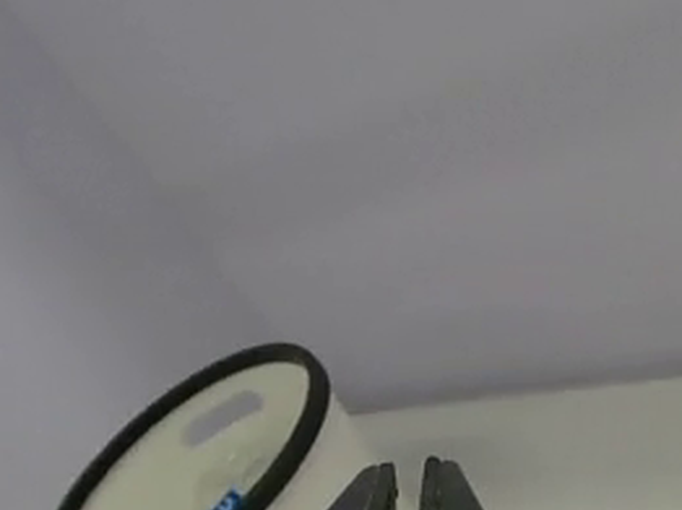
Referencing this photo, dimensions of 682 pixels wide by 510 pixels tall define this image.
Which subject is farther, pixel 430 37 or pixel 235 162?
pixel 235 162

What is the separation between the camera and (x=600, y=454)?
75.7 cm

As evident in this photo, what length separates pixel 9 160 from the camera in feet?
2.849

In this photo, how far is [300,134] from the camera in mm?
848

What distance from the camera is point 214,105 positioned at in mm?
879

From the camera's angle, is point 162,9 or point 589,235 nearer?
point 589,235

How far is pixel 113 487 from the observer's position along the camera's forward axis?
636 mm

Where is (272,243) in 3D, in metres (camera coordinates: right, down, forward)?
(-0.061, -0.009, 0.957)

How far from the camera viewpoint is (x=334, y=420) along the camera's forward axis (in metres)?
0.536

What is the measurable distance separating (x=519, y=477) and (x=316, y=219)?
285 mm

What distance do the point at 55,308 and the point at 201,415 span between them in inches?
9.96

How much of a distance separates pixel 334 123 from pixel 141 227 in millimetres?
221

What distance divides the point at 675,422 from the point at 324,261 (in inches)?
13.75

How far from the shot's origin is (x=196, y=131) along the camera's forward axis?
2.984ft

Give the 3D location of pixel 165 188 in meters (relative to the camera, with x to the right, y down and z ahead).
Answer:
(-0.157, -0.058, 0.964)

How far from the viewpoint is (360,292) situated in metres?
0.941

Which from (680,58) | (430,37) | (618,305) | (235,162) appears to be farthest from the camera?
(235,162)

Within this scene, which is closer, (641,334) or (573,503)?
(573,503)

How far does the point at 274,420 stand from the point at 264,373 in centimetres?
3.2

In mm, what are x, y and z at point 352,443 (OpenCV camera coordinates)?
(7, 101, 549)

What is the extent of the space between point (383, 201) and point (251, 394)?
0.809 ft

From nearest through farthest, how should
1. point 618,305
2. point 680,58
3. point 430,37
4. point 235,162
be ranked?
point 680,58 < point 430,37 < point 618,305 < point 235,162

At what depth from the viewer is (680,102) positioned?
2.139 ft
